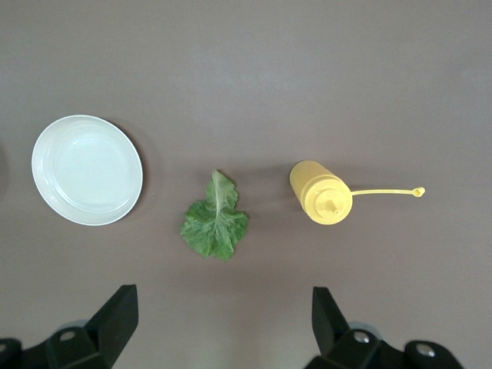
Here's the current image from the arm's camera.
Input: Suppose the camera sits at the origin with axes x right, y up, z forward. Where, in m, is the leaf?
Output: (-0.065, -0.079, 0.548)
